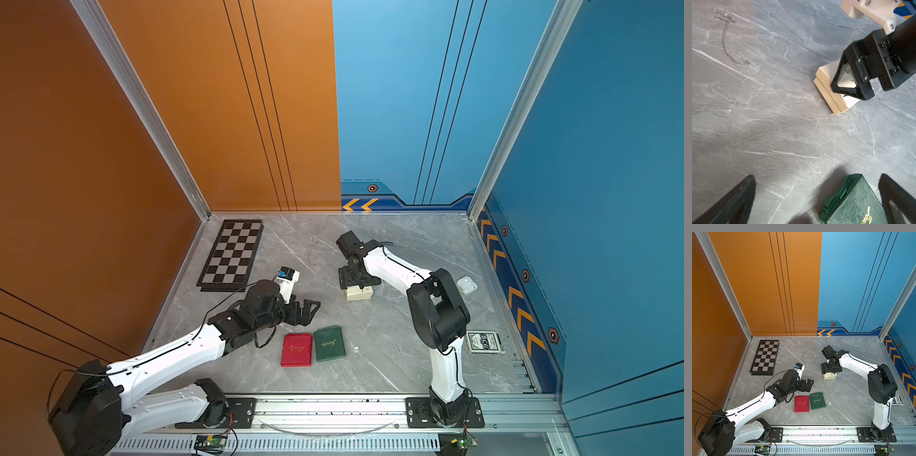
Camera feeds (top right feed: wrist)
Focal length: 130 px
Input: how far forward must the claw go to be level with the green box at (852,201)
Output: 4.3 centimetres
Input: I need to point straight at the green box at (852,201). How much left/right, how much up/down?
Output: Right: 4.9 centimetres, then down: 10.4 centimetres
